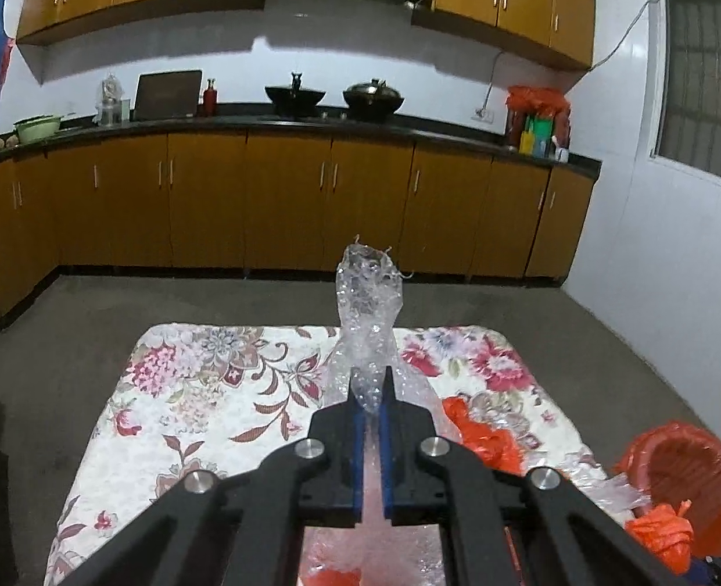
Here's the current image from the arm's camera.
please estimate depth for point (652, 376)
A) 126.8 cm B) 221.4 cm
A
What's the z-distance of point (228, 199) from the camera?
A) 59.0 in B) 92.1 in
A
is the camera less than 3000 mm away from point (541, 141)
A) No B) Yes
B
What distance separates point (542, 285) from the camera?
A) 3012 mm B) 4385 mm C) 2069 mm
C
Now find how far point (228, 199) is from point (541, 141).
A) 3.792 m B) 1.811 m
B
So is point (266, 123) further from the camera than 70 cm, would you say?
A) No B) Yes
B
